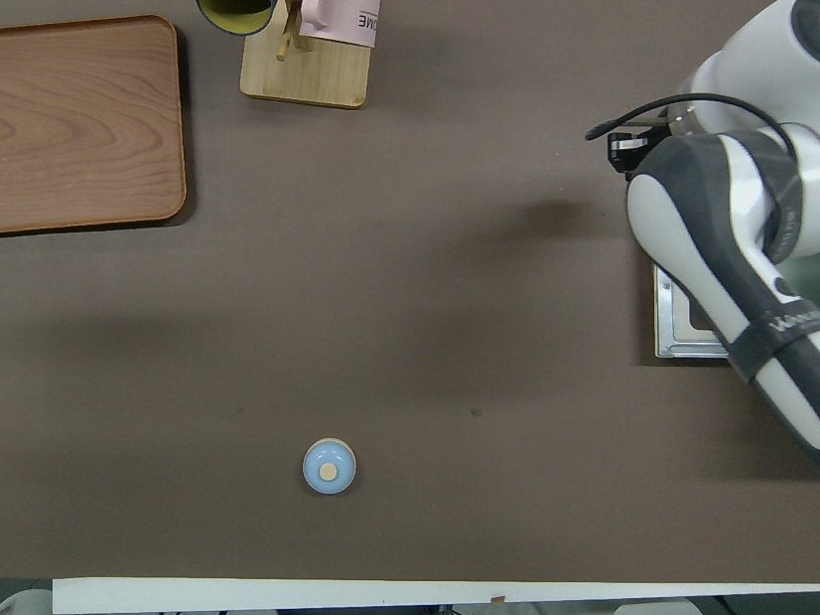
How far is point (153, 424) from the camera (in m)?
0.839
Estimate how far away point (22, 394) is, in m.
0.832
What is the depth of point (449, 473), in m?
0.832
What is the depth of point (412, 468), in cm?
83.5
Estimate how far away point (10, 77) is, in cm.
86.9
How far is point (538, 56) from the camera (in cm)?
87.7
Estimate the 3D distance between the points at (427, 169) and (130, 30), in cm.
42.2
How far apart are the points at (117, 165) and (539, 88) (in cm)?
54.6
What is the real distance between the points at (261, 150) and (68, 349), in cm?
34.5
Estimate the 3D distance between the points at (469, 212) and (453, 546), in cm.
40.9
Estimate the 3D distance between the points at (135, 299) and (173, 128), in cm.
21.9
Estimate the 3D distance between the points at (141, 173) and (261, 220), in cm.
16.0
